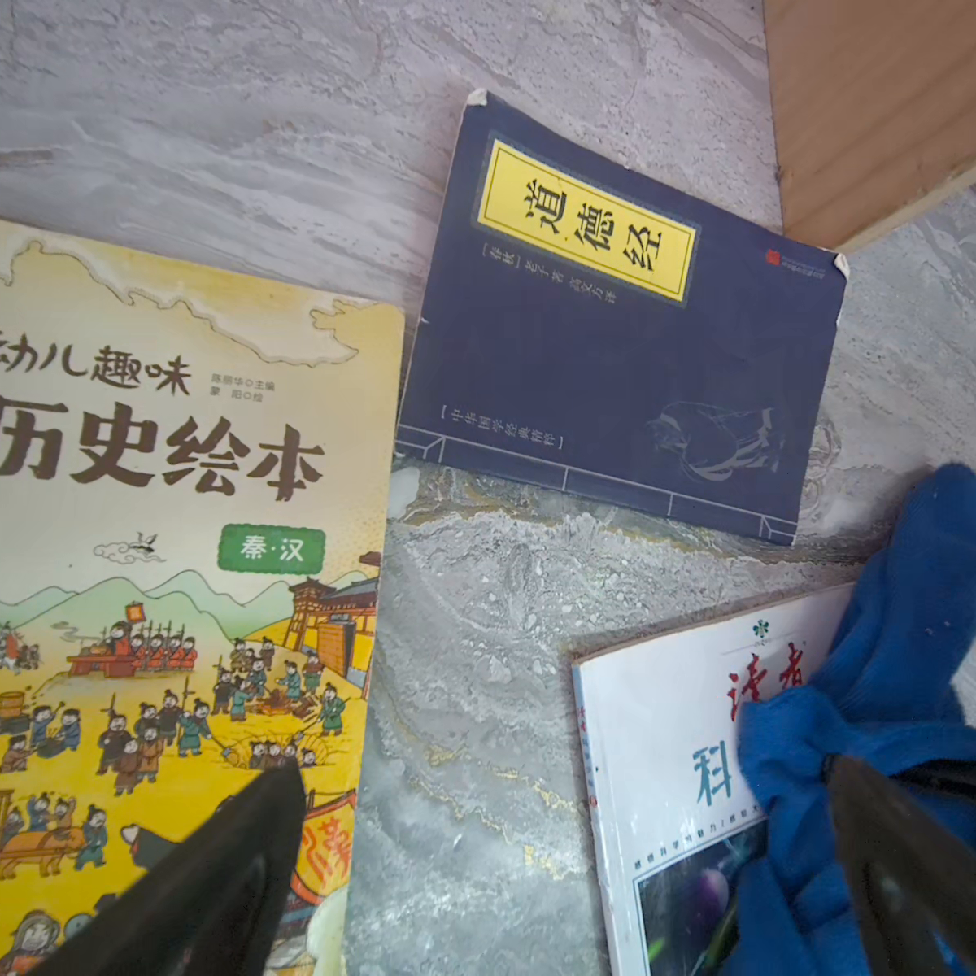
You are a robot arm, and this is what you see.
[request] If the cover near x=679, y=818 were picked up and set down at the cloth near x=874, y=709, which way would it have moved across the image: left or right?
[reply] Right.
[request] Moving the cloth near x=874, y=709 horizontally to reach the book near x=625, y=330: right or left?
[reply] Left.
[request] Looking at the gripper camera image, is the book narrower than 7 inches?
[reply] Yes.
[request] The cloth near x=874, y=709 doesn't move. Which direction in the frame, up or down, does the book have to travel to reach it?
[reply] Down.
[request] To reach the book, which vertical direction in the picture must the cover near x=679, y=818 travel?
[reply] Up.
